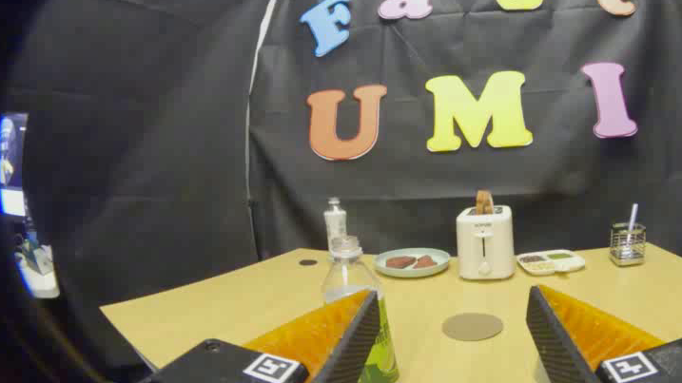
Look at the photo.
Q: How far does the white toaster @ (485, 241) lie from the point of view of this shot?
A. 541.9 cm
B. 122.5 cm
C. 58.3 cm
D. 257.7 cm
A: C
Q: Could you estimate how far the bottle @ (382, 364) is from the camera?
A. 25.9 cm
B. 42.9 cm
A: A
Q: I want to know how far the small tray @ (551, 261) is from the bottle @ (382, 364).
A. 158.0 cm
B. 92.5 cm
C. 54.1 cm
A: C
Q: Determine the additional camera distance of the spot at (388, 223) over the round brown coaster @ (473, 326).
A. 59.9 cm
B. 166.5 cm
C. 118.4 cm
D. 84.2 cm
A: A
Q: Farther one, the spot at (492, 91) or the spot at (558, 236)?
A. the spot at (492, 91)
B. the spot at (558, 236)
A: A
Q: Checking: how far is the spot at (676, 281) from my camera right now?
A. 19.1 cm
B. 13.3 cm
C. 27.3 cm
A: C
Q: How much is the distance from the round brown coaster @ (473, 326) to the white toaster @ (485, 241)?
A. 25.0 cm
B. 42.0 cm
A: A
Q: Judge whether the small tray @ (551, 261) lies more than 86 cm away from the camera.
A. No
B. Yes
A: A
